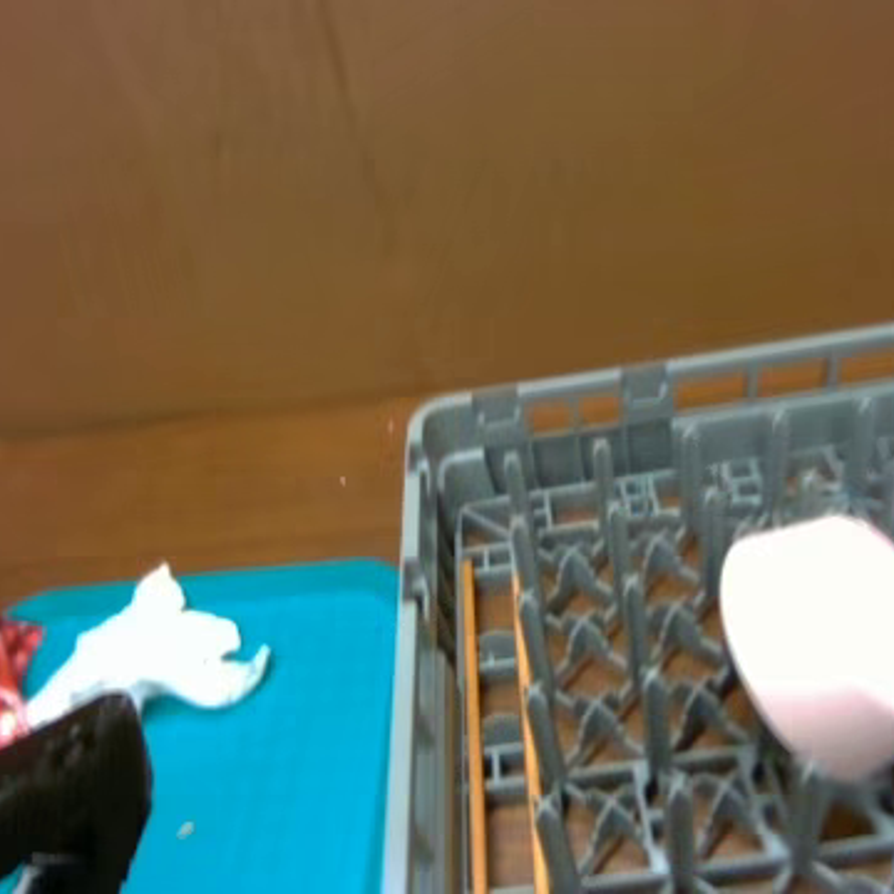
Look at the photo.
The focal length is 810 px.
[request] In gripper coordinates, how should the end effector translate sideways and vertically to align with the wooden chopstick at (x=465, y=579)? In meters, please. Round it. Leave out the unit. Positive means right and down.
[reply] [-0.04, 0.21]
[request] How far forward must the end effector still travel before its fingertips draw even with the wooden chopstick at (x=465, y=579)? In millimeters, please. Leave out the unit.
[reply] 344
